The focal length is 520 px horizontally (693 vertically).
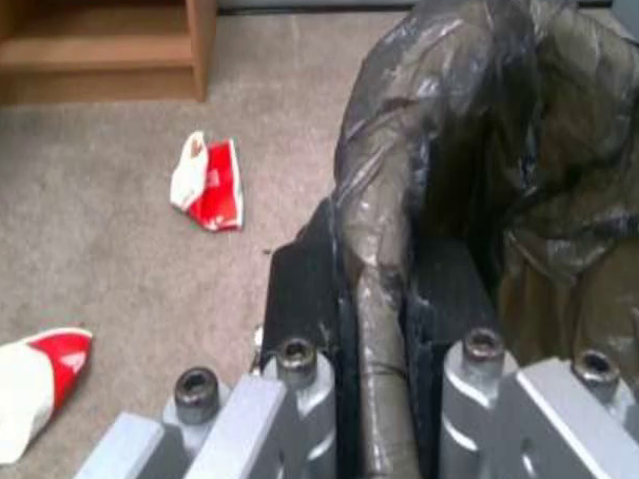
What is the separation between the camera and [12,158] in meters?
0.855

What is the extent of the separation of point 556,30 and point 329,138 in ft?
2.514

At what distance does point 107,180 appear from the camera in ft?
2.722

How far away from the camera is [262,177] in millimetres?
851

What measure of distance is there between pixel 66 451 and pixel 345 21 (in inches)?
37.98

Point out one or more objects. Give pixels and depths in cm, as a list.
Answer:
- folded dark bag (613, 180): 17.9 cm

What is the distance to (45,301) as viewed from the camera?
0.670m

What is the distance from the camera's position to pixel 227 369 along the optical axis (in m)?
0.612

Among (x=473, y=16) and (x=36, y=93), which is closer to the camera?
(x=473, y=16)

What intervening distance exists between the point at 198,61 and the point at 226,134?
0.130m

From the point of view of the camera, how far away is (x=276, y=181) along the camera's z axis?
0.844 meters

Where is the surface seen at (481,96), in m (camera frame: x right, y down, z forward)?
(0.047, -0.031, 0.152)

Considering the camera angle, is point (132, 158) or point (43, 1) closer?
point (132, 158)

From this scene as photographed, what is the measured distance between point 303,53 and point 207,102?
0.839ft

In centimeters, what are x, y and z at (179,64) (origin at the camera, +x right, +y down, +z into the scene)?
(-26.5, -24.8, 98.0)

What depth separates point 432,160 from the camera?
0.143 metres

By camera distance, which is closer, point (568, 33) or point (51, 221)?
point (568, 33)

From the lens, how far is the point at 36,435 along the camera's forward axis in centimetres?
54.6
